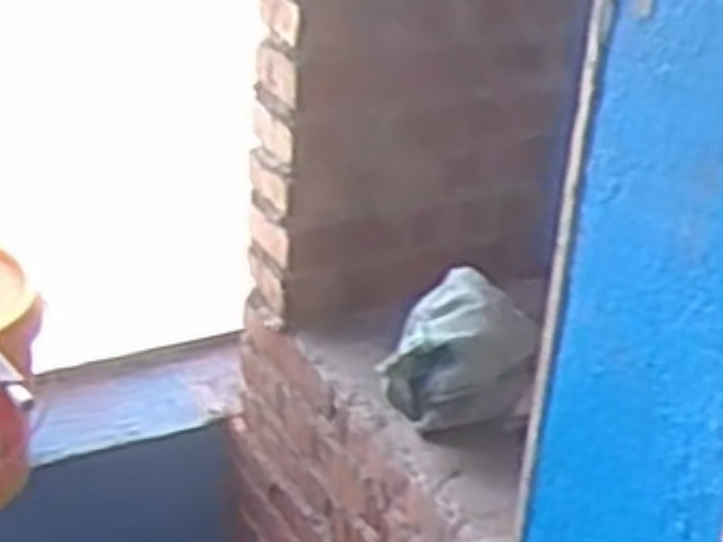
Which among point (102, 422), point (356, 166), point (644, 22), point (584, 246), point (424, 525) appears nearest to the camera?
point (644, 22)

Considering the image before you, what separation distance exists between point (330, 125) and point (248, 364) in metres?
0.316

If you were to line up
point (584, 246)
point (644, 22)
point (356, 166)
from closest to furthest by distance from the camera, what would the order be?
point (644, 22), point (584, 246), point (356, 166)

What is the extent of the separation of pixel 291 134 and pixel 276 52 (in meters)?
0.089

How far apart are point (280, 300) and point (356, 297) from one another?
8.2 cm

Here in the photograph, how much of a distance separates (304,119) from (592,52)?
0.481 meters

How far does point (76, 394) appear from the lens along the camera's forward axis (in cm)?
160.0

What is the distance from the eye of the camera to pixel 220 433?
157.8 centimetres

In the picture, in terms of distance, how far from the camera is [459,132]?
136.8 centimetres

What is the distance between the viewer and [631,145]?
0.855 m

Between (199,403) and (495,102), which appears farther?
(199,403)

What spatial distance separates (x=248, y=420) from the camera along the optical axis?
1535mm

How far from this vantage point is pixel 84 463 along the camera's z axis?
1.577m

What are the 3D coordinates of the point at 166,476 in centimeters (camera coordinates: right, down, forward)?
(-23.7, 24.9, 159.3)

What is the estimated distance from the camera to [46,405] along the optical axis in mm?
1568

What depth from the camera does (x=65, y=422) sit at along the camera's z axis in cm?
155.4

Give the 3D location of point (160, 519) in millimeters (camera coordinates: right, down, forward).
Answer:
(-247, 304, 1610)

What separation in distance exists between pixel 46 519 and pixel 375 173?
62.6 cm

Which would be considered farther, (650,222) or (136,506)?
(136,506)

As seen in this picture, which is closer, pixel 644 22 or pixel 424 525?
pixel 644 22

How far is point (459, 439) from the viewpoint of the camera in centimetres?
124.3

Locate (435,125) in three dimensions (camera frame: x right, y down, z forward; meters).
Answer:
(0.077, -0.151, 1.343)

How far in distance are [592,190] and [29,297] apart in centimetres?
68.7
